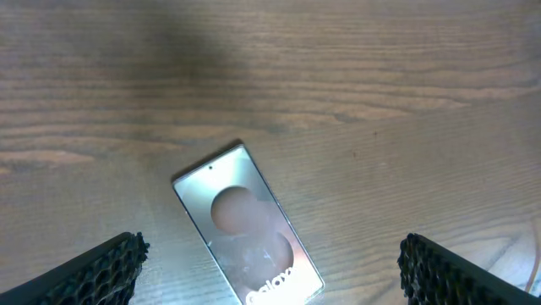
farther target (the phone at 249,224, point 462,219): Point 462,219.
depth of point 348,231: 0.294 m.
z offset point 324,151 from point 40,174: 0.074 m.
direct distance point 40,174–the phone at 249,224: 0.181 m.
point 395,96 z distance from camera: 0.334 m.
